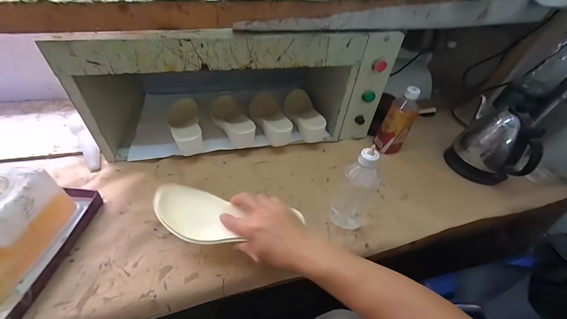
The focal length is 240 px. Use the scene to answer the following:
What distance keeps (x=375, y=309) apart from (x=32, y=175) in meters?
0.55

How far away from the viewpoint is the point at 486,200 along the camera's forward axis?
1.849ft

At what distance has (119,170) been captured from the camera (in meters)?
0.56

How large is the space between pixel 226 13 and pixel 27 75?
0.71 meters

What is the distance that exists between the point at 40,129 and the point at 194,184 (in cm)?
45.8

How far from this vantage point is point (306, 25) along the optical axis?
1.567ft

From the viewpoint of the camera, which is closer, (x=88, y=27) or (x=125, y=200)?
(x=88, y=27)

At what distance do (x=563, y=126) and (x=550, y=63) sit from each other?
0.526 feet

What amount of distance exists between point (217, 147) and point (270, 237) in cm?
34.8

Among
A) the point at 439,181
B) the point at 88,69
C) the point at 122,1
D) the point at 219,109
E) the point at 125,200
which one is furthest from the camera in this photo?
the point at 219,109

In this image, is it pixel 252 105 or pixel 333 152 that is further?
pixel 252 105

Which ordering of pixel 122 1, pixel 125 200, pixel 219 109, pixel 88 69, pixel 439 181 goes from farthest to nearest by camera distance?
pixel 219 109 → pixel 439 181 → pixel 125 200 → pixel 88 69 → pixel 122 1

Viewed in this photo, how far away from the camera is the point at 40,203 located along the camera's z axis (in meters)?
0.41

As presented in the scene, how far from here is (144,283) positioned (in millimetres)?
410

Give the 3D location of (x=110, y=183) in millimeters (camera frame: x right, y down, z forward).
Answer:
(-382, 53, 535)

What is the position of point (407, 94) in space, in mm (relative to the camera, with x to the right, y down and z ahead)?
(290, -151, 566)

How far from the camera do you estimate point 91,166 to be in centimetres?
57.0

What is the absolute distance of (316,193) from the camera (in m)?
0.56

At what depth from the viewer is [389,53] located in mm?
530

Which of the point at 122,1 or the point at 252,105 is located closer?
the point at 122,1

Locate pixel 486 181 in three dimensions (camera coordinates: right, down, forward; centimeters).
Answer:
(49.0, 5.2, 58.7)

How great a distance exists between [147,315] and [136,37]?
469 mm

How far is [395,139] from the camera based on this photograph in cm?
61.9
